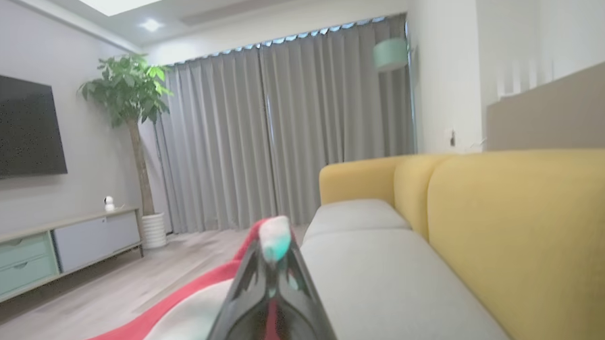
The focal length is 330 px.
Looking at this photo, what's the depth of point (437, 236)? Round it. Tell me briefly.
Around 1.4 metres.
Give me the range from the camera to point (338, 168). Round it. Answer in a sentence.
I'd say 3.0 metres.
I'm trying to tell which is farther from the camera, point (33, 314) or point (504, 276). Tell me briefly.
Probably point (33, 314).
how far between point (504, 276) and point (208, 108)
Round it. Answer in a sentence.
I get 3.8 metres.
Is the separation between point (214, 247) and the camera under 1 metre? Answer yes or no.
No
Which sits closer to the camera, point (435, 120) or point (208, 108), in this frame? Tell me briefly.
Point (435, 120), I think.
